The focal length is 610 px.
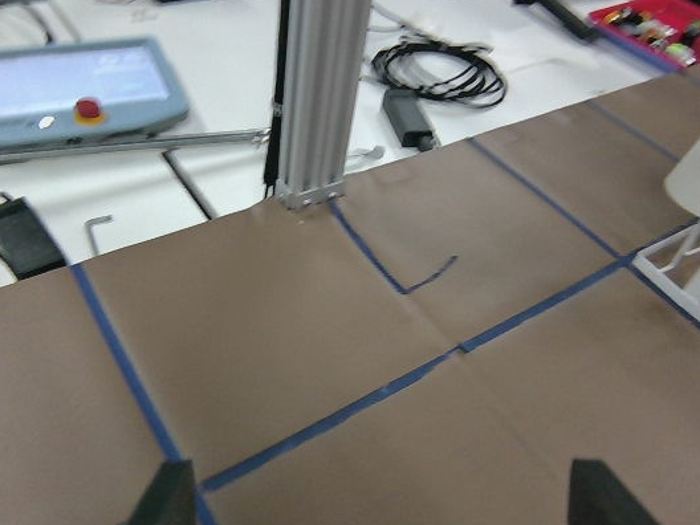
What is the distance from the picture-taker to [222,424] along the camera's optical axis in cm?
45.4

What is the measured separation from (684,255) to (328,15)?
0.463m

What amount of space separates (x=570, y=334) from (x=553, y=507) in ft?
0.558

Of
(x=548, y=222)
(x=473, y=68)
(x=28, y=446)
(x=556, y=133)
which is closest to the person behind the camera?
(x=28, y=446)

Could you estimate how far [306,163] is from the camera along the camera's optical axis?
1.891ft

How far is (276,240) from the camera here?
589 millimetres

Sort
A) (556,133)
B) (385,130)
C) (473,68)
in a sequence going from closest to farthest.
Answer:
(556,133)
(385,130)
(473,68)

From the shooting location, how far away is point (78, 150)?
0.722 metres

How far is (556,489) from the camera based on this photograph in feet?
1.516

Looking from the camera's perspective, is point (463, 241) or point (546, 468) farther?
point (463, 241)

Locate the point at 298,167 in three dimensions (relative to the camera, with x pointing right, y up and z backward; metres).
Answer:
(-0.048, 0.089, -0.572)

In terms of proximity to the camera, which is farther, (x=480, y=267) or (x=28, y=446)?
(x=480, y=267)

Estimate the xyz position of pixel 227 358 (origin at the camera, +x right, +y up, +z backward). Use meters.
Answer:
(-0.098, -0.077, -0.493)

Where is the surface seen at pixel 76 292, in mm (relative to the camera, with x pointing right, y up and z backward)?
(-229, -25, -512)

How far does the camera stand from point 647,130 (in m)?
0.851

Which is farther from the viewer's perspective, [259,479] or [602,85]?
[602,85]

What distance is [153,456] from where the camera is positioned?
0.430m

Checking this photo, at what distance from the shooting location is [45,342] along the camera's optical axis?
1.560 feet

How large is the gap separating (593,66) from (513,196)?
1.941ft

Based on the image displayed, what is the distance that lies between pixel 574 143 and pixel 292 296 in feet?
1.513

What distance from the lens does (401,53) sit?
1.037 m

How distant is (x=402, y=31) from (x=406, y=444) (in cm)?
86.1

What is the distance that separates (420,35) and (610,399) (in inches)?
30.86
